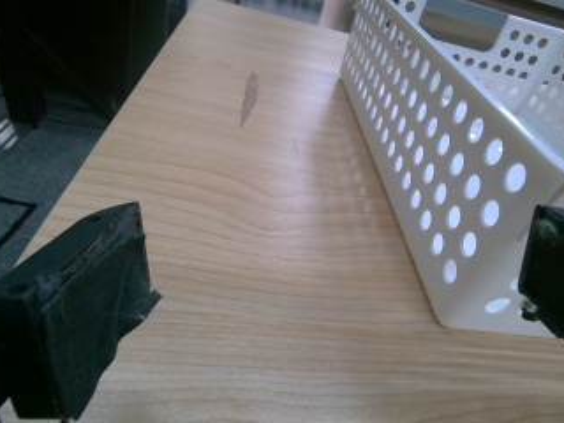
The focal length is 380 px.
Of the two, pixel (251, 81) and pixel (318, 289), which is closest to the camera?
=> pixel (318, 289)
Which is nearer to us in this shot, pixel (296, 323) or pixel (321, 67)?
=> pixel (296, 323)
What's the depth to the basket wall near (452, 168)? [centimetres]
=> 15.4 centimeters
